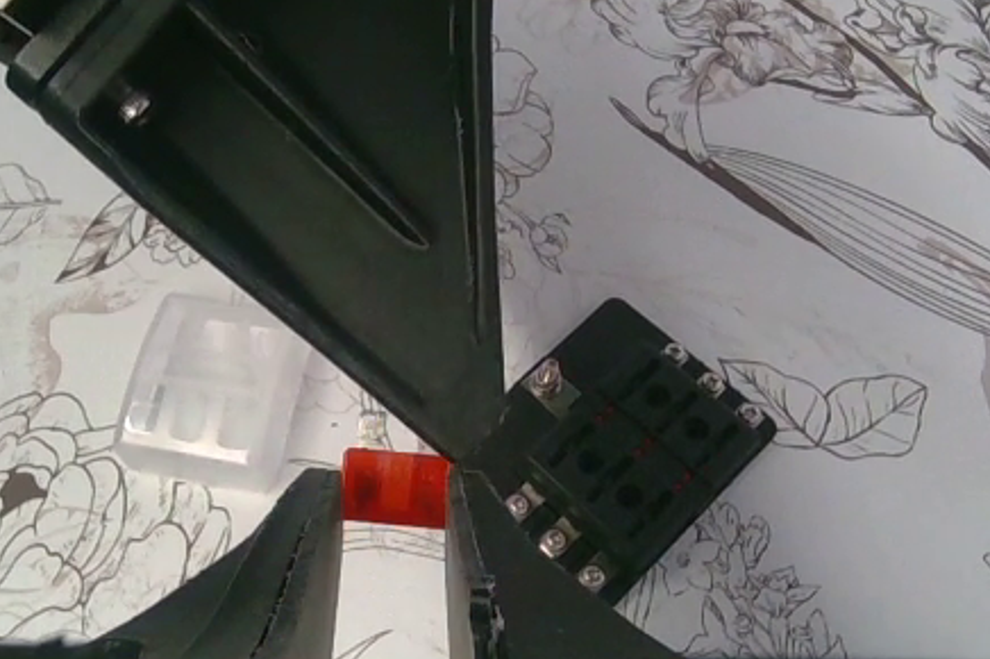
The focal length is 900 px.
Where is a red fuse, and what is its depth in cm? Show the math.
Position in the image: (400, 489)
Edges: (392, 526), (397, 454)
Apparent span = sqrt((397 - 392)**2 + (526 - 454)**2) = 72 px
Physical span ~ 1.2 cm
Depth = focal length * physical span / apparent span = 900 * 1.2 / 72 = 15.0 cm
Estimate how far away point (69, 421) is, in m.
0.304
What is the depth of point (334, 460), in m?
0.292
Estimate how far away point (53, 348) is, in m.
0.316
